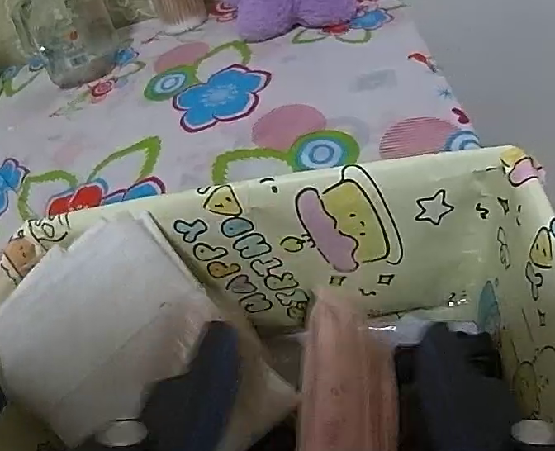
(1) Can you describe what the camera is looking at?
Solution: The camera looks down into an open pale yellow box with cartoon prints, which holds a white folded item, something pinkish and some dark things. Behind it is a table covered with a flowery cloth, with a clear glass container and a purple object near the far edge. A plain grey area is visible at the upper right.
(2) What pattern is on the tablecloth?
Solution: Colourful flowers and circles
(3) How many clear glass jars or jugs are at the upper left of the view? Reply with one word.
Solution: One
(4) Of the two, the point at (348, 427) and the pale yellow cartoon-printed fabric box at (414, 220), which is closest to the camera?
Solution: the point at (348, 427)
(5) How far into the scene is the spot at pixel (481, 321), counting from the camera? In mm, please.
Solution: 193 millimetres
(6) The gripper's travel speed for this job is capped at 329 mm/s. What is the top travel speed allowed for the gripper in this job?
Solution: The gripper may travel at up to 329 mm/s.
